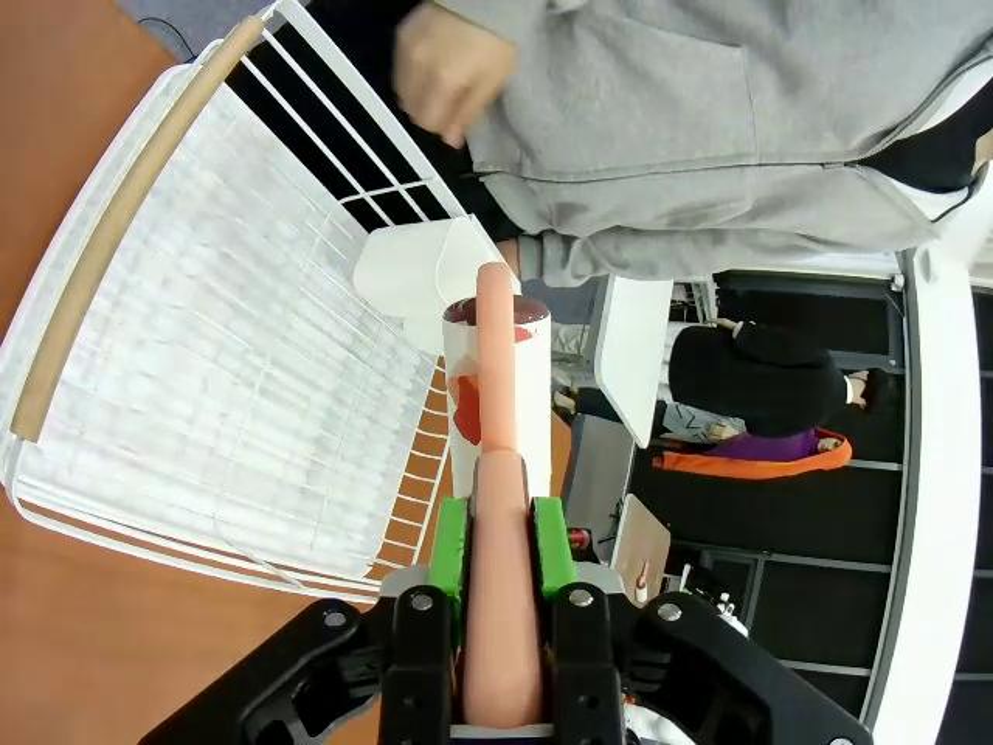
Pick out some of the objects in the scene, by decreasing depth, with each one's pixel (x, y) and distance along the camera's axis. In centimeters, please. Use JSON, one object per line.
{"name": "white desk", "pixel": [633, 317], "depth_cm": 135.4}
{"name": "white plastic container", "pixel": [411, 273], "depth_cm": 43.1}
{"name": "white wire basket", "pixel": [194, 376], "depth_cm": 38.2}

